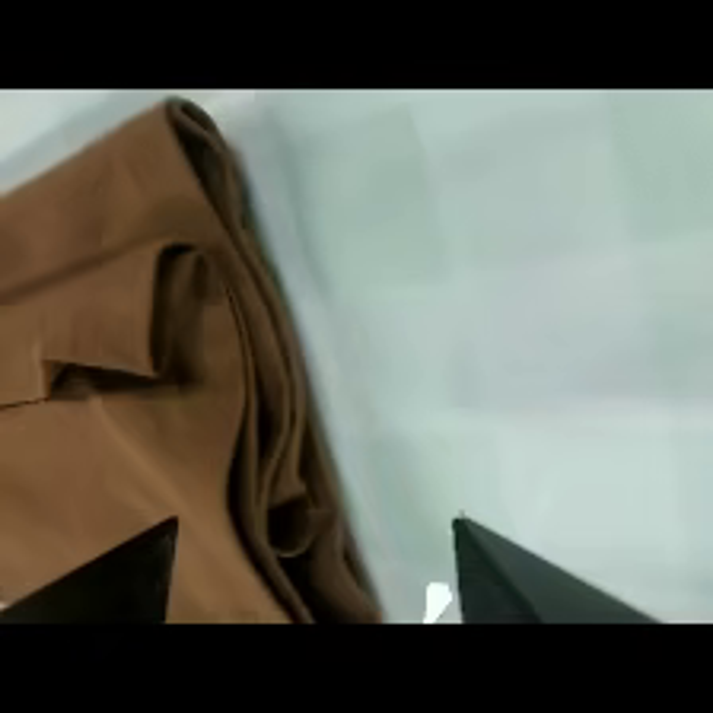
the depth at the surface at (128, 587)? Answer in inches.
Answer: 6.1 inches, roughly.
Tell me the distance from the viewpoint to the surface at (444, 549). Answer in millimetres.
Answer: The camera is 189 millimetres from the surface at (444, 549).
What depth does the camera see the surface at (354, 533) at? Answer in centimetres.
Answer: Around 20.6 centimetres.
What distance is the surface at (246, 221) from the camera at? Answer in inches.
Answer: Somewhere near 7.2 inches.
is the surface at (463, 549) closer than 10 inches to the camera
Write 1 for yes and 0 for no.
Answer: 1
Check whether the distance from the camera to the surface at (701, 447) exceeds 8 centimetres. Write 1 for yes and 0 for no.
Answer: 1
